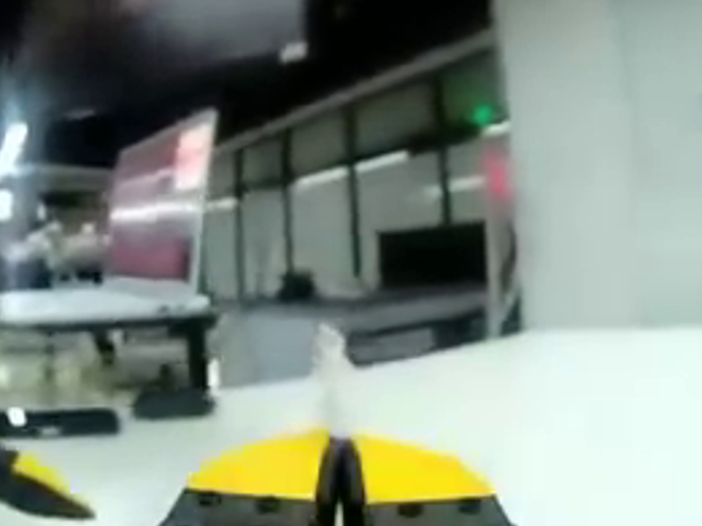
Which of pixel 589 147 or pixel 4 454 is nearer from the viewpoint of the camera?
pixel 4 454

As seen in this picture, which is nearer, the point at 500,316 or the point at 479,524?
the point at 479,524

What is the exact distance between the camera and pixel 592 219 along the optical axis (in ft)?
8.64

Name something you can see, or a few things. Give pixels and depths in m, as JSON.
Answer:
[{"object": "red-lit monitor", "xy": [152, 209], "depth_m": 0.805}]

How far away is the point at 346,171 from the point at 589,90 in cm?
231.9

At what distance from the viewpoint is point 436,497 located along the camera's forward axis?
0.09 metres

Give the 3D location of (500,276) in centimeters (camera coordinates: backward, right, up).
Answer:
(-289.8, 77.5, -8.3)

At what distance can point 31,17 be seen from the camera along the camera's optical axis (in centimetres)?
82.9

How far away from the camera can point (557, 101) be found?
107.61 inches

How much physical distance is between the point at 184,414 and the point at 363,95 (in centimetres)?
413.1

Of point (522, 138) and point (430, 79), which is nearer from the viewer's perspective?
point (522, 138)

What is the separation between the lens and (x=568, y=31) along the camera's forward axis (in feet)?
8.74

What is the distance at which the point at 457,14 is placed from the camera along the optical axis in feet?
11.77

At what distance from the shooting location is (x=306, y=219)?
4.84 m

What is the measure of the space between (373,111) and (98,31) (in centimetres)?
375.0

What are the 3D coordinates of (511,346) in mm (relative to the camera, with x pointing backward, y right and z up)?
(-1097, 317, -172)

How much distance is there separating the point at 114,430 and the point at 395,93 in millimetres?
4014

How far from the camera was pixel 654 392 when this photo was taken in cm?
58.8
